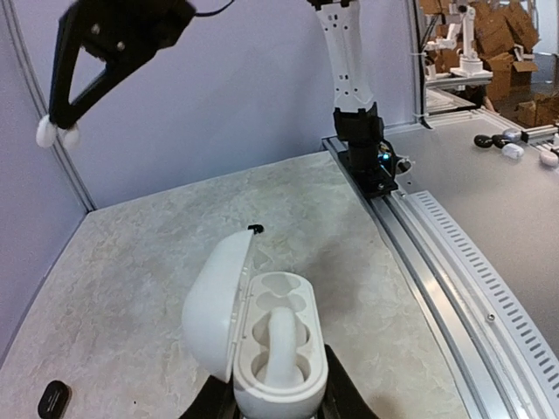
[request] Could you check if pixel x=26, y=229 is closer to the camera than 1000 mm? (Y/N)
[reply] Y
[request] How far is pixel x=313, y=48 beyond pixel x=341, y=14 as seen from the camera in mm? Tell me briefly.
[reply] Looks like 266 mm.
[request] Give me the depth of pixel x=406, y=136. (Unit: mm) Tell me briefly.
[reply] It's about 702 mm away.
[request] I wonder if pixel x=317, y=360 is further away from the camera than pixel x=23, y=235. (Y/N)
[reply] N
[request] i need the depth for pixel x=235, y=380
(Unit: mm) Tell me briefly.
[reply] Approximately 63 mm.
